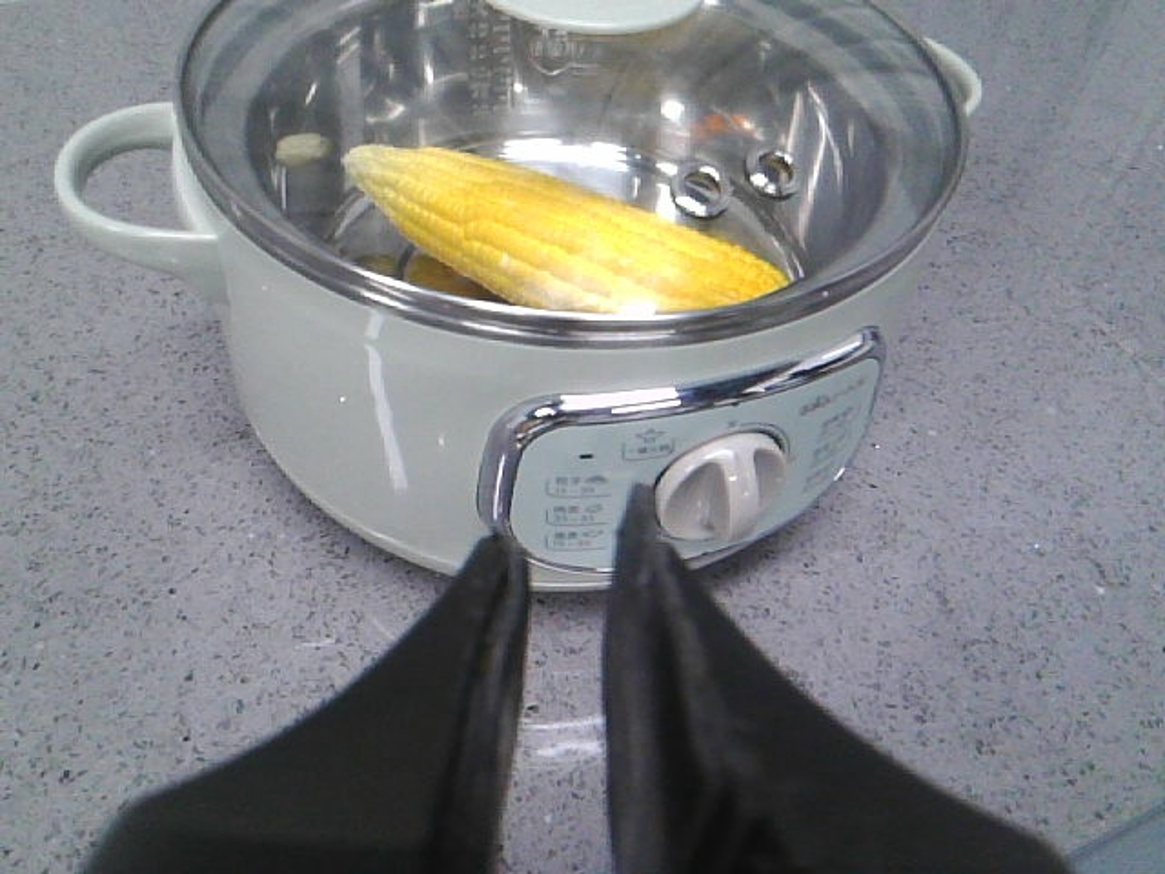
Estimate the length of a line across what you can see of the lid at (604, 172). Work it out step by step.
Physical span ≈ 20.8 cm
Edges: (195, 172), (958, 172)
Apparent span = 958 - 195 = 763 px
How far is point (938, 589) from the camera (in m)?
0.321
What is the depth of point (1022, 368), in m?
0.401
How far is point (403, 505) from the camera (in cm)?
26.1
